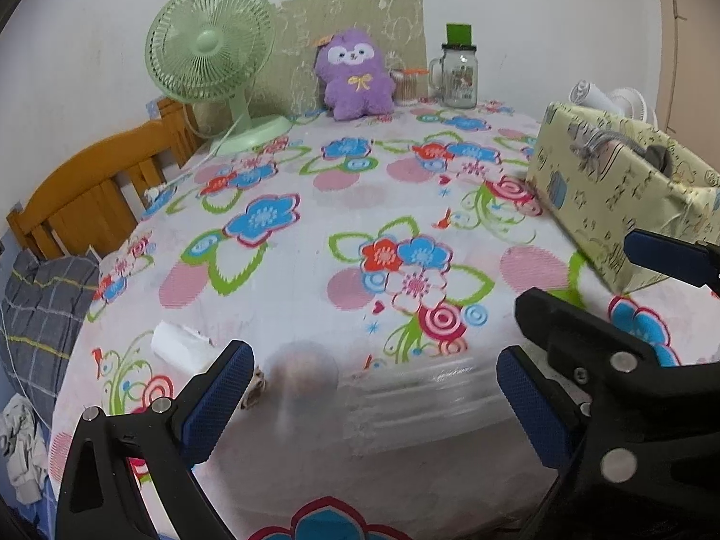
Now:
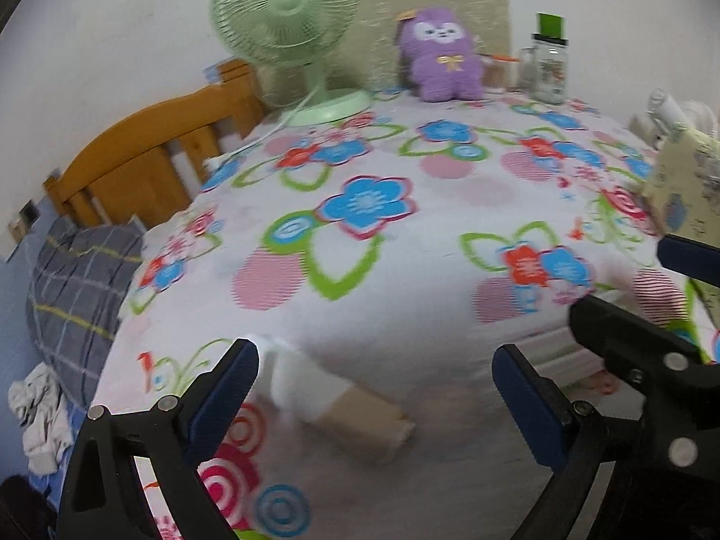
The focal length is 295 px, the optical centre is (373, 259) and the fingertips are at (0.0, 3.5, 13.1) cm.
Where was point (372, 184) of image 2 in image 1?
[270, 202]
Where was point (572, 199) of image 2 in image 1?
[449, 193]
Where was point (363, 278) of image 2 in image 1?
[248, 277]
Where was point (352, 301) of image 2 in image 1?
[238, 295]
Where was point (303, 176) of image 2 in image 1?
[219, 200]
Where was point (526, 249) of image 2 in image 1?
[386, 241]
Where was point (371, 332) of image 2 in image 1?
[248, 316]
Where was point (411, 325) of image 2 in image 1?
[277, 309]
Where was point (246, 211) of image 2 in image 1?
[174, 233]
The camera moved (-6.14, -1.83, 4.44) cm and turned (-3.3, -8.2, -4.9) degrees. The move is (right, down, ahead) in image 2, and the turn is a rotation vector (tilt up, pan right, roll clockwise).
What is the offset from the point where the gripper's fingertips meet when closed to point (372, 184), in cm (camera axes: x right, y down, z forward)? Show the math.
In image 1: (270, 202)
Lens distortion: too large to triangulate
Depth by eye ~ 27.0 cm
Right of the camera ~ -0.1 cm
Down from the camera ~ -7.1 cm
From the fingertips = (right, down, depth) - fingertips = (-0.1, -7.1, 27.0) - (0.0, 3.5, 13.1) = (-0.1, -10.6, 13.9) cm
Between the fingers? no
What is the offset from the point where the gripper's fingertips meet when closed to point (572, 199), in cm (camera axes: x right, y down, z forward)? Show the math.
In image 1: (449, 193)
Lens distortion: too large to triangulate
Depth by eye ~ 22.0 cm
Right of the camera ~ 18.2 cm
Down from the camera ~ -5.5 cm
From the fingertips = (right, down, depth) - fingertips = (18.2, -5.5, 22.0) - (0.0, 3.5, 13.1) = (18.2, -9.0, 8.9) cm
Between the fingers? no
